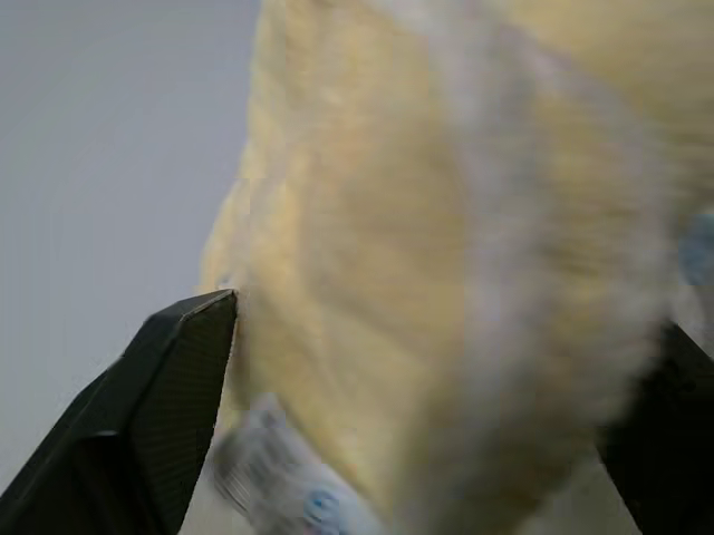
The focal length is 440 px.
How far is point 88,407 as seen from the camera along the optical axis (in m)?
0.06

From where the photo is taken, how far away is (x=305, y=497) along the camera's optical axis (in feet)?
0.27

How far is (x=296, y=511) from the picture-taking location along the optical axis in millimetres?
84

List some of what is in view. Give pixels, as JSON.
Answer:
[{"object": "towel", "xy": [447, 224]}]

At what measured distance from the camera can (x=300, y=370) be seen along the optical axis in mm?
86

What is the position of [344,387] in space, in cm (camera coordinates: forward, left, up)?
(7.8, 0.1, -2.2)

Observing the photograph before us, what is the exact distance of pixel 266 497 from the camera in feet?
0.29

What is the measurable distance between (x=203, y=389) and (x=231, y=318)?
1.4 centimetres

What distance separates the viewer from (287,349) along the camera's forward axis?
0.09 m

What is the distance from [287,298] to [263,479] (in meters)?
0.04

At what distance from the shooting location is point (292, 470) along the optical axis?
0.09 metres

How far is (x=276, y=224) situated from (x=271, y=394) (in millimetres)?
35

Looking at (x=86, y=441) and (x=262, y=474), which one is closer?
(x=86, y=441)

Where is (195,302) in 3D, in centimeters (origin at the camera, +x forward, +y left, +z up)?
(8.4, 3.0, -0.7)

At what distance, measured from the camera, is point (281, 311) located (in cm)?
8.9
